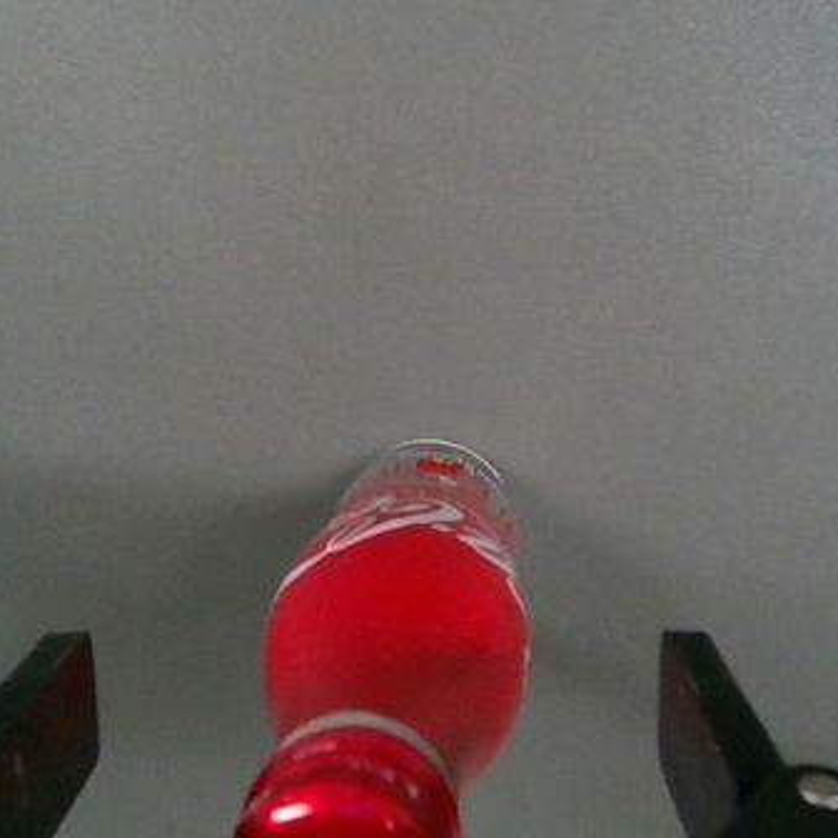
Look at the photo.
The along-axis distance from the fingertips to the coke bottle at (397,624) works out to 0.5 in.
